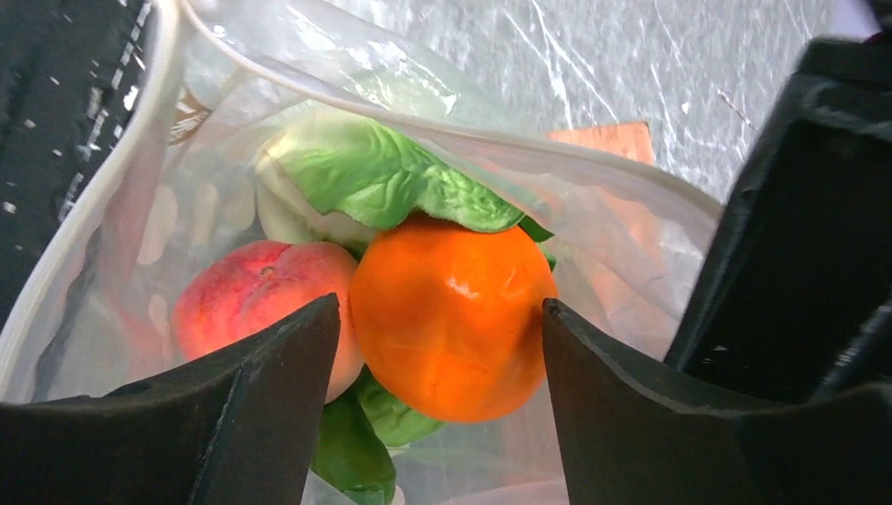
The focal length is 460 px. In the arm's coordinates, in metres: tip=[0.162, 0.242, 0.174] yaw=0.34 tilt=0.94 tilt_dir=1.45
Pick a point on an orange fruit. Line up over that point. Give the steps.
Orange fruit: pixel (450, 284)
Going straight down, the gripper lands at: (436, 307)
Offset right in the image ≈ 0.005 m
Offset up in the image ≈ 0.007 m
Image right, in the arm's axes = (cos(yaw), sin(yaw)) = (cos(0.34), sin(0.34)) = (0.943, 0.333)
Image up, in the arm's axes = (-sin(yaw), cos(yaw)) = (-0.333, 0.943)
Move = offset right · image right + offset up · image up = 0.005 · (0.943, 0.333) + 0.007 · (-0.333, 0.943) = (0.002, 0.008) m
Target = tip + move = (0.162, 0.242) + (0.002, 0.008) = (0.164, 0.250) m
Length of the move = √(0.002² + 0.008²) = 0.008 m
Lined up to begin with (within 0.02 m)? 0.008 < 0.02, so yes
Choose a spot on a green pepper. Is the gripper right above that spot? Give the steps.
Green pepper: pixel (351, 463)
Going straight down, the gripper lands at: (436, 307)
Offset right in the image ≈ -0.018 m
Offset up in the image ≈ -0.066 m
Image right, in the arm's axes = (cos(yaw), sin(yaw)) = (cos(0.34), sin(0.34)) = (0.943, 0.333)
Image up, in the arm's axes = (-sin(yaw), cos(yaw)) = (-0.333, 0.943)
Move = offset right · image right + offset up · image up = -0.018 · (0.943, 0.333) + (-0.066) · (-0.333, 0.943) = (0.005, -0.068) m
Target = tip + move = (0.162, 0.242) + (0.005, -0.068) = (0.167, 0.174) m
Length of the move = √(0.005² + (-0.068)²) = 0.068 m
Lined up (within 0.02 m)? 0.068 ≥ 0.02, so no
